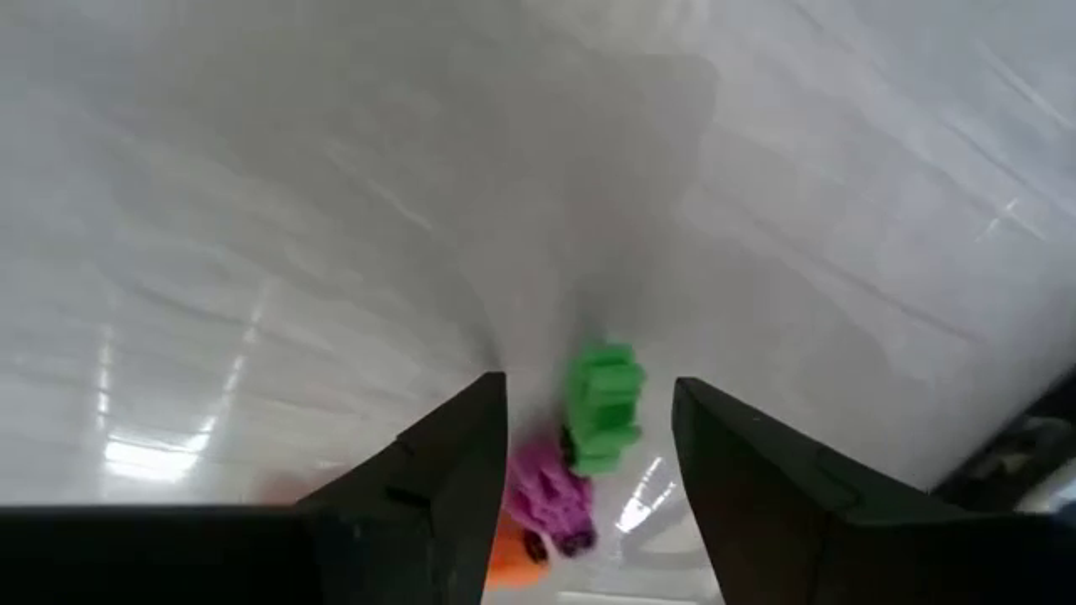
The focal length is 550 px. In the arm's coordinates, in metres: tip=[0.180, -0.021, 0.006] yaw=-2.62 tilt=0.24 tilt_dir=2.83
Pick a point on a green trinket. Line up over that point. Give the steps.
Green trinket: pixel (604, 404)
Going straight down, the gripper lands at: (593, 397)
Offset right in the picture ≈ 0.003 m
Offset up in the picture ≈ -0.001 m
Picture right, in the arm's axes = (cos(yaw), sin(yaw)) = (cos(-2.62), sin(-2.62)) = (-0.867, -0.498)
Picture up, in the arm's axes = (-sin(yaw), cos(yaw)) = (0.498, -0.867)
Move = offset right × picture right + offset up × picture up = 0.003 × (-0.867, -0.498) + (-0.001) × (0.498, -0.867) = (-0.003, -0.001) m
Target = tip + move = (0.180, -0.021) + (-0.003, -0.001) = (0.177, -0.022) m
Length of the move = √((-0.003)² + (-0.001)²) = 0.003 m
Already lined up (within 0.02 m)? 0.003 < 0.02, so yes
